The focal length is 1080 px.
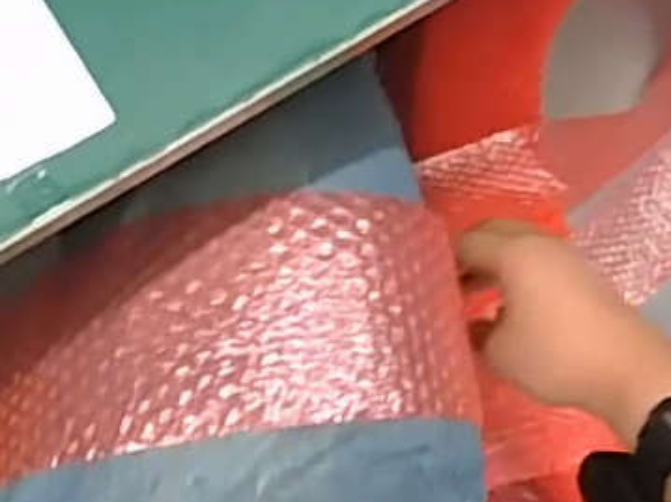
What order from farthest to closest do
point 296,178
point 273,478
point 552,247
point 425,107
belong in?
1. point 425,107
2. point 552,247
3. point 296,178
4. point 273,478

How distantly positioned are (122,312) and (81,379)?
0.033 meters

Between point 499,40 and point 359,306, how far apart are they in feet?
1.984

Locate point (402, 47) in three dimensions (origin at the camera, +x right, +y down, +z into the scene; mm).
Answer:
(60, -183, 988)

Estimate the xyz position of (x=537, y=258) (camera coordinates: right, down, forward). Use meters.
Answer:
(0.095, 0.004, 0.510)

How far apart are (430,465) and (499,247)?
133mm

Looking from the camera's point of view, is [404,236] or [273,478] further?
[404,236]

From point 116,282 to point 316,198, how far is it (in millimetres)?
93

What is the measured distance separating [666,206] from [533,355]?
56.6 cm

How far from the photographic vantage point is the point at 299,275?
1.444 feet

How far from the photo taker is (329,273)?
1.455 ft

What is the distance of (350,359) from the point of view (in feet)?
1.426

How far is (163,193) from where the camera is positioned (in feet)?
1.505

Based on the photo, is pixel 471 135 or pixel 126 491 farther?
pixel 471 135

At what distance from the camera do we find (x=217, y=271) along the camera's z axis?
0.441m

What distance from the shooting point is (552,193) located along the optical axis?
3.142ft

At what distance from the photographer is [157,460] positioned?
1.397 ft

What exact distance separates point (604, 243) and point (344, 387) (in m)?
0.613

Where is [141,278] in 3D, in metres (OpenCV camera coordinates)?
(-0.082, 0.012, 0.451)

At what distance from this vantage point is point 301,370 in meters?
0.430

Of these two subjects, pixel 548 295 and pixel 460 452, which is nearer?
pixel 460 452

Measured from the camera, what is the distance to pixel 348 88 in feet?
1.618

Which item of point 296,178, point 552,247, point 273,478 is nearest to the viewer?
point 273,478
